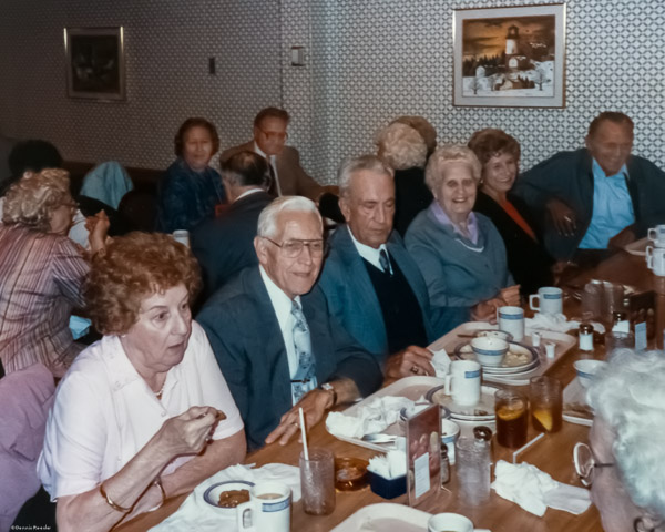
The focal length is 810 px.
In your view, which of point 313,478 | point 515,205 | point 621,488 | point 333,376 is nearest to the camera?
point 621,488

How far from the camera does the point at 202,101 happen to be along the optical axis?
7402 mm

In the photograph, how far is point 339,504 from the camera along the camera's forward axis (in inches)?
73.0

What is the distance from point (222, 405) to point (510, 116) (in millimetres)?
4538

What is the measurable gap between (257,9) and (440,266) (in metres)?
4.02

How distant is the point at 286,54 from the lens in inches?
270

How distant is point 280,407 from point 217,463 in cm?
46

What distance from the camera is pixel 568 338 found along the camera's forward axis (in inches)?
118

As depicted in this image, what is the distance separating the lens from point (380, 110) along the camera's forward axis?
6805mm

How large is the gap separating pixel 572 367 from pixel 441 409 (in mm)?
876

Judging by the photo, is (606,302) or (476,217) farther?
(476,217)

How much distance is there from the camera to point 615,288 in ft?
10.7

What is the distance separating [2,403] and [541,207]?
432 cm

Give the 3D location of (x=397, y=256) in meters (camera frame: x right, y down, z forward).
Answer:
(0.28, -0.04, 3.42)

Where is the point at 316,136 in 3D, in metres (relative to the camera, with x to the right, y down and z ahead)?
(-0.14, -1.12, 6.96)

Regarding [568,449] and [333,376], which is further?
[333,376]

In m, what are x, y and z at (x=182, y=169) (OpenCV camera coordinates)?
(-1.06, -0.69, 5.69)

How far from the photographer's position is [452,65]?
6.39 meters

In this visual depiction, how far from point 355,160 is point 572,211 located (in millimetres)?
2529

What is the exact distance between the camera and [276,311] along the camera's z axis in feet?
8.80

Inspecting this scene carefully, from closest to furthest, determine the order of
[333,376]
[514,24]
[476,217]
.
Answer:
[333,376], [476,217], [514,24]

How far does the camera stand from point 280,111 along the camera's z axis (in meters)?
6.33

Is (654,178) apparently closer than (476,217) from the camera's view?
No
